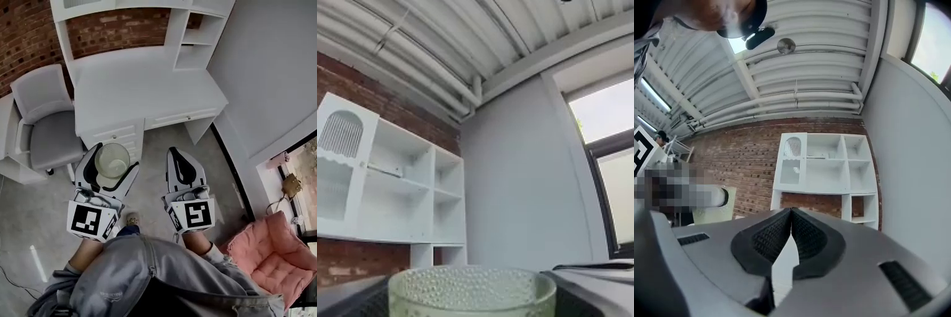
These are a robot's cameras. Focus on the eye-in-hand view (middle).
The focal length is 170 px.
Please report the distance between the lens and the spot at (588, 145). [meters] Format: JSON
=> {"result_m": 1.344}
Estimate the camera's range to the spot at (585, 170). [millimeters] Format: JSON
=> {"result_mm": 1049}
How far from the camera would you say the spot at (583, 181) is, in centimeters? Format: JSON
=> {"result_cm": 102.9}
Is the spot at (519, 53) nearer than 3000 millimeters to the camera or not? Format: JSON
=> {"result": true}
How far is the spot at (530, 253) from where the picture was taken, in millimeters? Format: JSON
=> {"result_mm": 1045}
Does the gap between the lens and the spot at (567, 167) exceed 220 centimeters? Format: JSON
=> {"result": false}
